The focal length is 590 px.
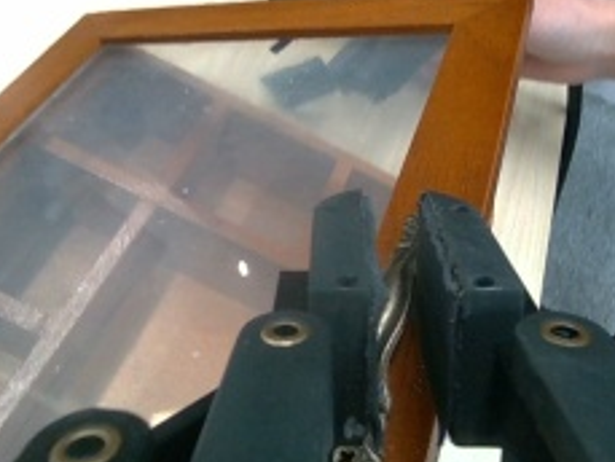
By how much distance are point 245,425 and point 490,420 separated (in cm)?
3.9

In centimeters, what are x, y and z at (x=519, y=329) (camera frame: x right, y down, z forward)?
(2.7, 1.2, 7.3)

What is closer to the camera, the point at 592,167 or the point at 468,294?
the point at 468,294

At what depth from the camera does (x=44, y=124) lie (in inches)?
9.84

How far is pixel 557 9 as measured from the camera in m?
0.31

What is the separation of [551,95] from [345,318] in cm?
41.9

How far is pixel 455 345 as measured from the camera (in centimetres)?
7.8

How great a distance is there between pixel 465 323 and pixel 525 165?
1.130ft

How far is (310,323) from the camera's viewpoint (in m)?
0.07

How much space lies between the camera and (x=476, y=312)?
0.08 metres

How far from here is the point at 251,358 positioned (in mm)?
69

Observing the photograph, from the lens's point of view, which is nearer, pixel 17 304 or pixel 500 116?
pixel 500 116

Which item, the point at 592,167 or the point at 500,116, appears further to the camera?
the point at 592,167

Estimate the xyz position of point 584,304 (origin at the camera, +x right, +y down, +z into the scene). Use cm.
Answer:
(61.3, 16.4, 126.8)

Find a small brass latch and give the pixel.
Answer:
[385, 310]

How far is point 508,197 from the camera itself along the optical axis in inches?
14.59

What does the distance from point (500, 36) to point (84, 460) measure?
0.19 metres

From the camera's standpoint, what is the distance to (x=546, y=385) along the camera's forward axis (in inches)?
2.46
